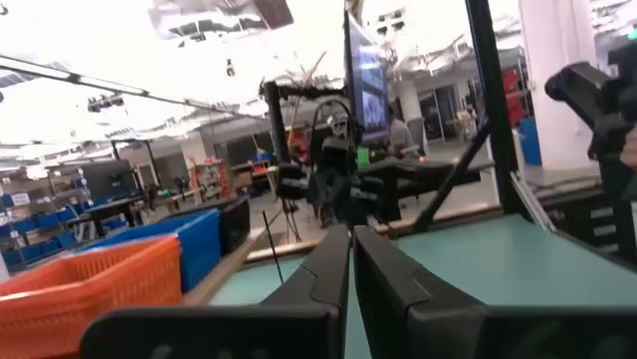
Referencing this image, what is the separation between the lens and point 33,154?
391.1 centimetres

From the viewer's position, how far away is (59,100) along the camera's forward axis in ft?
12.87

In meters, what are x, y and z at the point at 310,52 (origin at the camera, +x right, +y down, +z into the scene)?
(-0.142, -1.651, 4.096)

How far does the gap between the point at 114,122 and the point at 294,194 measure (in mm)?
4494

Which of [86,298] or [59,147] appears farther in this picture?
[59,147]

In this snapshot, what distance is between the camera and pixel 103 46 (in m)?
3.69

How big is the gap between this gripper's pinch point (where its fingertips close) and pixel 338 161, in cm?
44.7

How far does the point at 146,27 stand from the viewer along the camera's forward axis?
3697mm

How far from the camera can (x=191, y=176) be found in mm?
4206

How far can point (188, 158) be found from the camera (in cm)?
422.6

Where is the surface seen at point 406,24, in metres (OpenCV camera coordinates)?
(1.026, -1.893, 3.850)

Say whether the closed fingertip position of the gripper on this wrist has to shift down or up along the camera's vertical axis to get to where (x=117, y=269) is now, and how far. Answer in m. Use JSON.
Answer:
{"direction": "down", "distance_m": 0.051}

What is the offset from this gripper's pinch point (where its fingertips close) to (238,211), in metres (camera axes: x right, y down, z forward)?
(-0.146, 0.030, 0.420)

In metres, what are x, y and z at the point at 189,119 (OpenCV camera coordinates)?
(-1.729, -0.827, 4.219)

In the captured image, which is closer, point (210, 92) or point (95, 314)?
point (95, 314)

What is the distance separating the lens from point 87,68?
149.17 inches

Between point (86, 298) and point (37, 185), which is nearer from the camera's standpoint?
point (86, 298)

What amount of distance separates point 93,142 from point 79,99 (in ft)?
1.81

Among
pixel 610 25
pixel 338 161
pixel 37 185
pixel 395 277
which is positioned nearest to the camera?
pixel 395 277

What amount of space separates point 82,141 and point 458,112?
187.16 inches

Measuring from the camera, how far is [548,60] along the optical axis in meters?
2.93

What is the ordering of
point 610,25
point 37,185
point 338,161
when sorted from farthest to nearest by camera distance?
point 37,185, point 610,25, point 338,161

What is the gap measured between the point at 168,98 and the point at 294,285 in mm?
4657

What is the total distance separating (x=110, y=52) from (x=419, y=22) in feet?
12.09

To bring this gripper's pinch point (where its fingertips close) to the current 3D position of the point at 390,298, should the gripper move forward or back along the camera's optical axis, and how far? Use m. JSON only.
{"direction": "back", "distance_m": 0.044}

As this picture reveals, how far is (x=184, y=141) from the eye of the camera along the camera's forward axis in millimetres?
4229

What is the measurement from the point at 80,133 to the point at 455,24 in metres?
4.87
